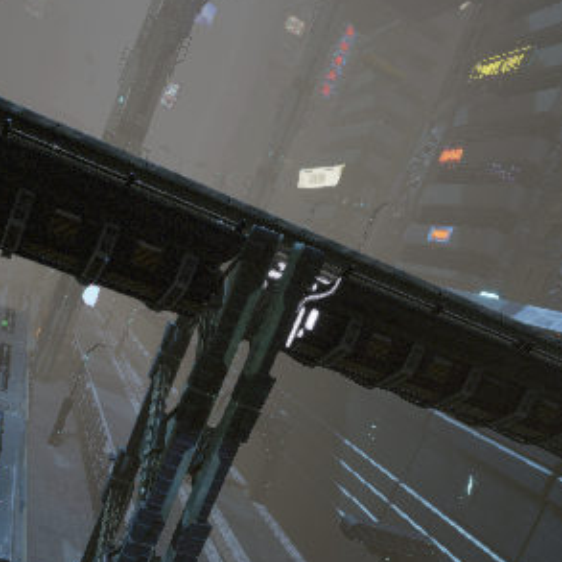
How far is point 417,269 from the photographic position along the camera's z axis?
4686 cm

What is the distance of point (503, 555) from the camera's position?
20815 mm

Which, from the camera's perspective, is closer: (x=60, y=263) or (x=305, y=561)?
(x=60, y=263)

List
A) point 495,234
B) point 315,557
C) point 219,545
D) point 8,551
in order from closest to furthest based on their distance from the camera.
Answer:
point 8,551 → point 219,545 → point 315,557 → point 495,234

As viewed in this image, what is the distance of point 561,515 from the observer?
1962 centimetres

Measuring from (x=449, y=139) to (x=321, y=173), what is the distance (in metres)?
19.0

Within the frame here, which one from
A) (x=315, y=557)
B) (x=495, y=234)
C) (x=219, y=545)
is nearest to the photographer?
(x=219, y=545)

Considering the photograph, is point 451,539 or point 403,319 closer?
point 403,319

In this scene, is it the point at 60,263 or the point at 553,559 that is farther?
the point at 553,559

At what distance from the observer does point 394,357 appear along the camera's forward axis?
37.5 ft

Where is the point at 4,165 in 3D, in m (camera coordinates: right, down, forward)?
(-3.98, -1.64, 8.40)

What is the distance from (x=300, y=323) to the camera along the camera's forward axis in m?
11.2

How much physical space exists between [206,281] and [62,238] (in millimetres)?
2372

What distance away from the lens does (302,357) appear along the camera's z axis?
11538mm

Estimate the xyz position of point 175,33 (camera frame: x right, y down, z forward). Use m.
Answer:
(-7.66, -16.81, 43.55)

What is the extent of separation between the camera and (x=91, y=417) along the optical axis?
3391cm

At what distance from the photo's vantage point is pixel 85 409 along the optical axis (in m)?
32.5

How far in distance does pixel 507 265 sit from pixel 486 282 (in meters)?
1.64

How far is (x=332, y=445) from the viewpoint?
30.1 m

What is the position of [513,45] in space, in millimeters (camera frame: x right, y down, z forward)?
(15232, -15891, 48425)

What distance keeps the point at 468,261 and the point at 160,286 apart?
35.7 m

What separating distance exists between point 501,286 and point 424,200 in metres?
10.7

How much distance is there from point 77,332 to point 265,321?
175ft
